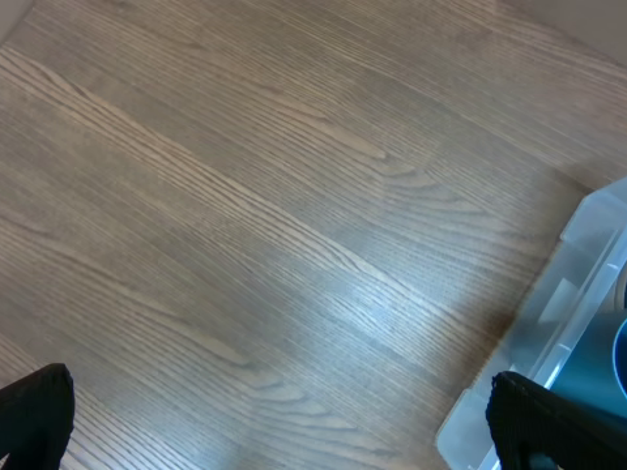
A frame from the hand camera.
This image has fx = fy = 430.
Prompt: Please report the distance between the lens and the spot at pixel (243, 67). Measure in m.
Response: 0.511 m

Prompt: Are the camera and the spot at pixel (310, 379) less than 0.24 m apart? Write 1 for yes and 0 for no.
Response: 0

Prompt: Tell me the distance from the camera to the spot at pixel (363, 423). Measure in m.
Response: 0.460 m

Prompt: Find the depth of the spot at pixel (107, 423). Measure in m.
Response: 0.438 m

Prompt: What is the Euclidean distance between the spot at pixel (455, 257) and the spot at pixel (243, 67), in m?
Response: 0.338 m

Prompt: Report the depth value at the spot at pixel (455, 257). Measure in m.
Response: 0.496 m

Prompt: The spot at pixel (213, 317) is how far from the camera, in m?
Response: 0.464 m

